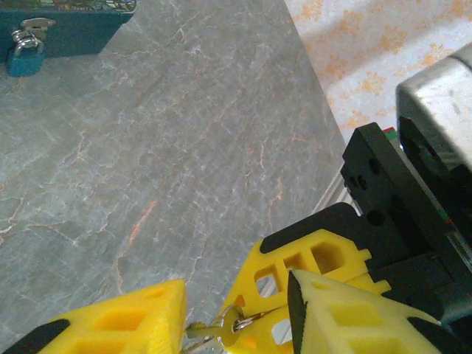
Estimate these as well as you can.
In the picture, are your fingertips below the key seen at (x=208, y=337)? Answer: No
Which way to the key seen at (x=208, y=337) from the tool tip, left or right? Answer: Left
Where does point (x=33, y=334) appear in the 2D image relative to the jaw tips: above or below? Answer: Below
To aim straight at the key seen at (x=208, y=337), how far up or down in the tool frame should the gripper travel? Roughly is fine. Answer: 4 centimetres down
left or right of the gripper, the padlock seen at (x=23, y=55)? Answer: Left
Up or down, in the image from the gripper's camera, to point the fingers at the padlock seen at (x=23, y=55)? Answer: Up
